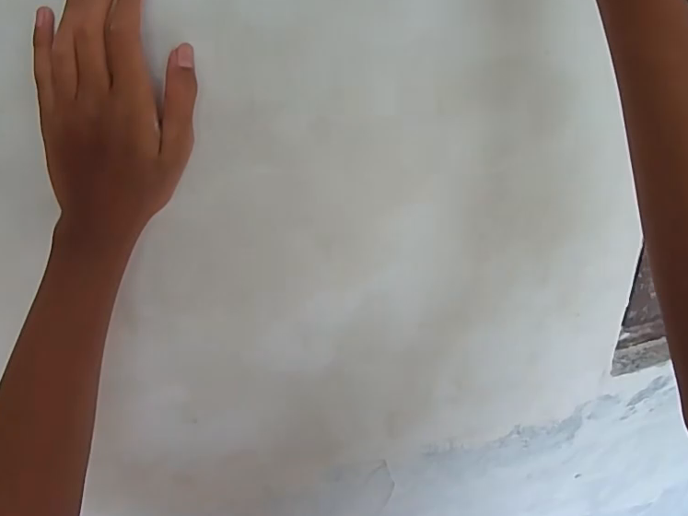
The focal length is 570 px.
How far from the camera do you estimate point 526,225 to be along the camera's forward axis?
0.44 meters

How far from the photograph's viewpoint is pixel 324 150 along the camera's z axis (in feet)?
1.22

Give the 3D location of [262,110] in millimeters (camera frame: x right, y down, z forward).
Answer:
(-51, -93, 347)

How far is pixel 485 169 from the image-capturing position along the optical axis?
40.3 centimetres

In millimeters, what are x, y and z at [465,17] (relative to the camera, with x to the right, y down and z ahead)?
(79, -156, 339)

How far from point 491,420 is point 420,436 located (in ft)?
0.25

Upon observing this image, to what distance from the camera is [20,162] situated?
12.31 inches

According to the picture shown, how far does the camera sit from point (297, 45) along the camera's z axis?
0.33 m

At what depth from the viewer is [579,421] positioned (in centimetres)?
59.5

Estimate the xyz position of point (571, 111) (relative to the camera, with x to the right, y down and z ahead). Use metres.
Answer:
(0.170, -0.109, 0.390)

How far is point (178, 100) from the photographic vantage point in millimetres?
309

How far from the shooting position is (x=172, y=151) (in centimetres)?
31.8

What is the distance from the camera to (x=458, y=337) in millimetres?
485
